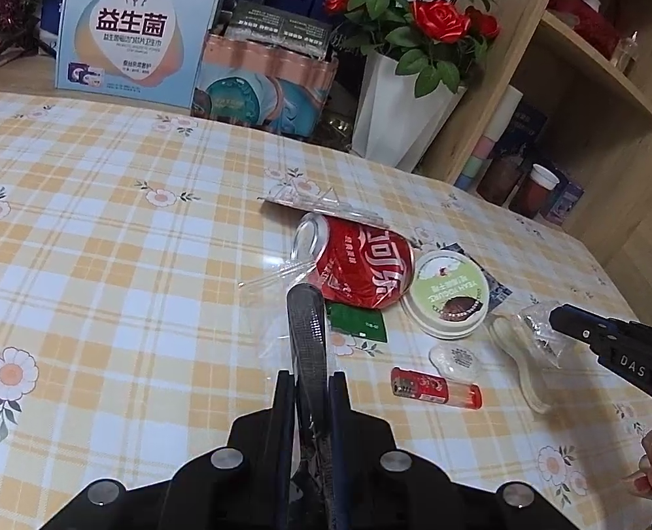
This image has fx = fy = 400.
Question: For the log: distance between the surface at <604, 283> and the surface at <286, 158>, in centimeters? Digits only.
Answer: 64.7

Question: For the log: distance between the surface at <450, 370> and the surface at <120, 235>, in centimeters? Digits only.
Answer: 30.3

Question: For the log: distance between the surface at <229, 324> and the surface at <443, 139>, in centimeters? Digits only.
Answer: 55.1

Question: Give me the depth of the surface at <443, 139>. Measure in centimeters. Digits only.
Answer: 67.9

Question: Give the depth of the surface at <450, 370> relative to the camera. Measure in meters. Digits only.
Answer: 0.317

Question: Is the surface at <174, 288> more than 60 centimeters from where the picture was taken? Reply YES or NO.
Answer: NO

